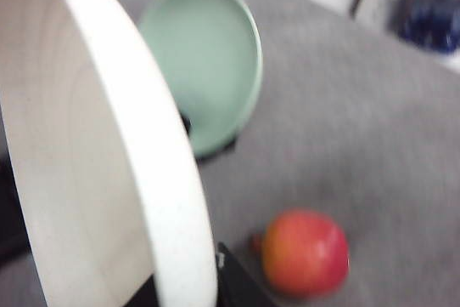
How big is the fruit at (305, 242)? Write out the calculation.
Physical size ~ 7.7 cm
Opposite edges: (305, 210), (305, 297)
Size in pixels = 297 - 210 = 87 px
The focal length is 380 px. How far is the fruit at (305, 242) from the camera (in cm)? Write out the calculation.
Depth = focal length * physical size / size in pixels = 380 * 7.7 / 87 = 33.6 cm
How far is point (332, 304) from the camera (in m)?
0.371
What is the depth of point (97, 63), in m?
0.076
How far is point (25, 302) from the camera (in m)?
0.343
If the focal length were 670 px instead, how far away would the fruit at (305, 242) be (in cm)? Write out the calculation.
Depth = focal length * physical size / size in pixels = 670 * 7.7 / 87 = 59.3 cm
